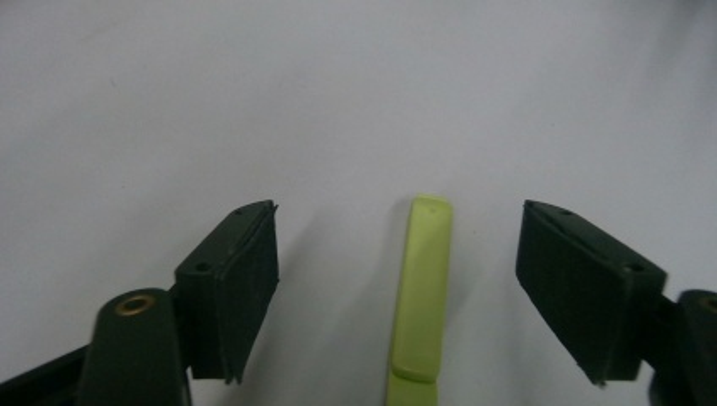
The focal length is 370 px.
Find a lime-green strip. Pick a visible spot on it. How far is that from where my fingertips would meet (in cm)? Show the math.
Where the fingertips would meet: pixel (389, 227), depth ≈ 11.4 cm
Lime-green strip: pixel (425, 274), depth ≈ 10.9 cm
Ahead = object depth - fingertip depth = 10.9 - 11.4 = -0.5 cm
Right of the fingertips ≈ 1.0 cm
Down from the fingertips ≈ 1.4 cm
Straight-line distance = √(ahead² + right² + down²) = √((-0.5)² + 1.0² + 1.4²) = 1.8 cm
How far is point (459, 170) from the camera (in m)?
0.136
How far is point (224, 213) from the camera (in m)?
0.123
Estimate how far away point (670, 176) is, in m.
0.142
